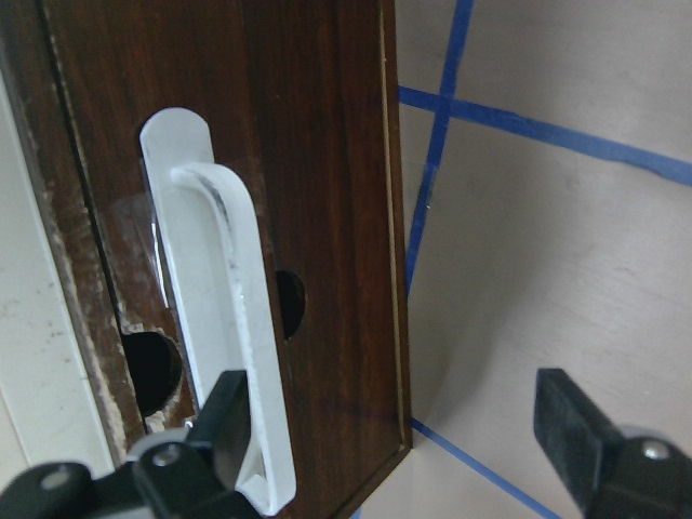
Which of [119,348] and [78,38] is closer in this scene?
[78,38]

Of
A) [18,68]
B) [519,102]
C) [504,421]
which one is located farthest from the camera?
[504,421]

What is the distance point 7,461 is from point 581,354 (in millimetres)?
272

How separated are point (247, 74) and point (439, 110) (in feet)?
0.39

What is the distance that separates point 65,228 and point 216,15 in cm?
10.2

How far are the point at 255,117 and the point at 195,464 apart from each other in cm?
16.5

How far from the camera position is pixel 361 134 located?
285 millimetres

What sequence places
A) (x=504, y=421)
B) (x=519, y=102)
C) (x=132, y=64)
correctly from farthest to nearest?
(x=504, y=421) → (x=519, y=102) → (x=132, y=64)

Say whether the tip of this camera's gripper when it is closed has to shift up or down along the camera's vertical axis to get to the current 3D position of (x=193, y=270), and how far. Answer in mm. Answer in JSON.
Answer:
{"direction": "up", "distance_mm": 33}

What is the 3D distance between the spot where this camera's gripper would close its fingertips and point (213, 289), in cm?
9.3

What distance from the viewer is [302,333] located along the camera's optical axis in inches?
10.82

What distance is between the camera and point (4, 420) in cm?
17.3

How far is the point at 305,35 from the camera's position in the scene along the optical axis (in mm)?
241

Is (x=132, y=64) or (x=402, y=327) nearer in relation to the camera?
(x=132, y=64)

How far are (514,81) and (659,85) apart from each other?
0.07 metres

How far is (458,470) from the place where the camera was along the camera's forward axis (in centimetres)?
37.4

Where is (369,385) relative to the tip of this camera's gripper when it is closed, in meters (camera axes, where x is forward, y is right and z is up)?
(0.173, -0.002, -0.045)

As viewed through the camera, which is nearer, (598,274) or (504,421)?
(598,274)

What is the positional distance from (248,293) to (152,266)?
0.04 m

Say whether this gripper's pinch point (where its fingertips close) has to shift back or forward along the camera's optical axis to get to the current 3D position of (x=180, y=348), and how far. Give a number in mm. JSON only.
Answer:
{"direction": "forward", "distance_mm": 53}

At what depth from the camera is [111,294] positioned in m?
0.19

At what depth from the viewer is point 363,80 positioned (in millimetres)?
280

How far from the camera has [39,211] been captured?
0.17 metres

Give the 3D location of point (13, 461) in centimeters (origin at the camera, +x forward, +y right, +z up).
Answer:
(17.7, -12.0, -7.2)

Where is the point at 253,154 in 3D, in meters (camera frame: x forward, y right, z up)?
(0.227, -0.045, 0.046)

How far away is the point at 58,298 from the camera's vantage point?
17.9 centimetres

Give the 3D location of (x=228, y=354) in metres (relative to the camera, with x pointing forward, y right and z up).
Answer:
(0.227, -0.056, -0.043)
